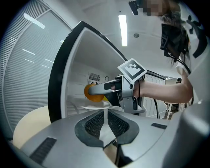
[request] what depth is the spot at (128,111) at
[reply] About 13.2 centimeters.
[request] Depth-wise, which is further back, the spot at (135,117) or the marker cube located at (132,70)?
[reply] The more distant is the marker cube located at (132,70).
[request] Can you tell how far the spot at (124,69) is from the camera?
[reply] 13.6 centimeters, roughly.
